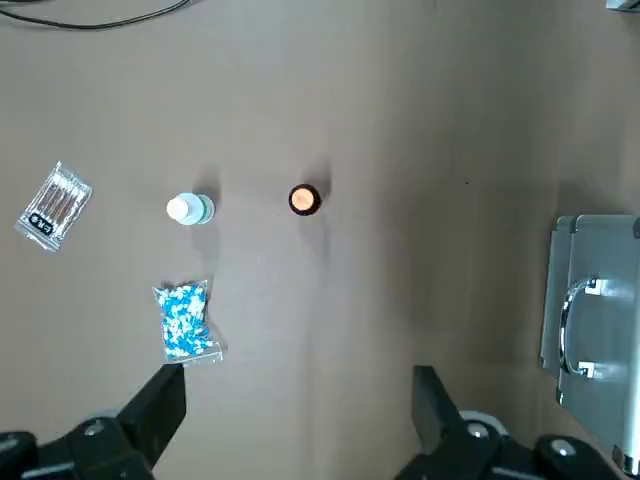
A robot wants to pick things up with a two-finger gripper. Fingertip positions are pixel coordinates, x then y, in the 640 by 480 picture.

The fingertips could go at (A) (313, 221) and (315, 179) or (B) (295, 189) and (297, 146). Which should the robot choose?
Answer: A

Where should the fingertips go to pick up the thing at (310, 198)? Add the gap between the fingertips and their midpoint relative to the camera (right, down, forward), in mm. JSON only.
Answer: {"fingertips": [[292, 219], [315, 181]], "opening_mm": 63, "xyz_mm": [-25, -64, 546]}

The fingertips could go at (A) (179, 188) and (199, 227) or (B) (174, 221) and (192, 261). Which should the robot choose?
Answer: A

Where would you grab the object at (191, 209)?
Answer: [[189, 231], [190, 186]]

